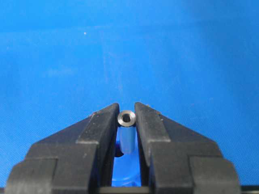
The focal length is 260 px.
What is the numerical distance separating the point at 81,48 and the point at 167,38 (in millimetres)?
106

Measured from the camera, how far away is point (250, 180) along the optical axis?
24.0 cm

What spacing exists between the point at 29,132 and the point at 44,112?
25 millimetres

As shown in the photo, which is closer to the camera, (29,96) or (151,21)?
(29,96)

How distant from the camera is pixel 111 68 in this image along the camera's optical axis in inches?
11.84

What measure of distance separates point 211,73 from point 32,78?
0.662ft

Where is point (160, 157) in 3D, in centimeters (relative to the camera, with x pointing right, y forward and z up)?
(1.1, 8.6, -1.9)

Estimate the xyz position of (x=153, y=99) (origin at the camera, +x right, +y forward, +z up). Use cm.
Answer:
(2.8, 28.2, 0.2)

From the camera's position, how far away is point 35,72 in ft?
0.961

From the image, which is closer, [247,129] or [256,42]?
[247,129]

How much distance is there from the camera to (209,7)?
0.365m

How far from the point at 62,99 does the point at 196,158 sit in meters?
0.215

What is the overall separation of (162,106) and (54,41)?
0.504 ft

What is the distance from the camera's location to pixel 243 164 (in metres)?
0.248

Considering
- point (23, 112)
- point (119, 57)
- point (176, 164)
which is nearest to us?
point (176, 164)

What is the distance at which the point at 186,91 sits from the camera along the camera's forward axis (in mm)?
289

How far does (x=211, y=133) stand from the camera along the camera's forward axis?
0.865ft

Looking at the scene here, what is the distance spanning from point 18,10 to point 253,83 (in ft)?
1.008

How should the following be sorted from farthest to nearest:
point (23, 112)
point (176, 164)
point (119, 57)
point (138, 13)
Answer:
1. point (138, 13)
2. point (119, 57)
3. point (23, 112)
4. point (176, 164)

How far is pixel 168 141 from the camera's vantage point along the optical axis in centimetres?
9.6

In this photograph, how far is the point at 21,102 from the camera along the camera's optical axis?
27.2cm

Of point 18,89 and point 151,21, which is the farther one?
point 151,21

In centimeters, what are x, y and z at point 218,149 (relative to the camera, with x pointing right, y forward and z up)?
(3.0, 8.8, -1.6)
